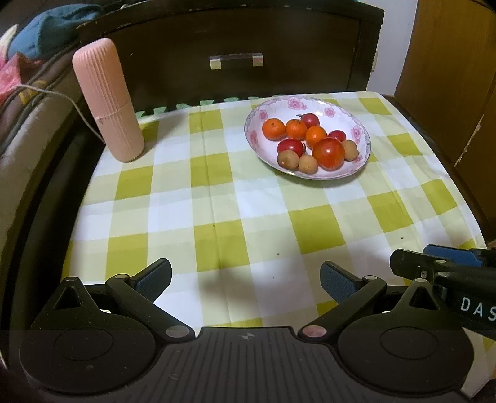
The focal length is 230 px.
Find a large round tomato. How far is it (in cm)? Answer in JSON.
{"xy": [328, 151], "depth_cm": 26.6}
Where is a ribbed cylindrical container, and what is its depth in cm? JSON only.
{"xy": [95, 63], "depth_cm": 17.8}
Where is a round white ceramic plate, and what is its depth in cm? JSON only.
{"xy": [285, 108], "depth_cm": 34.8}
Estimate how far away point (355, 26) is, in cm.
27.9
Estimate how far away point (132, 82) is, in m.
0.34
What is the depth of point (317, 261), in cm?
23.3
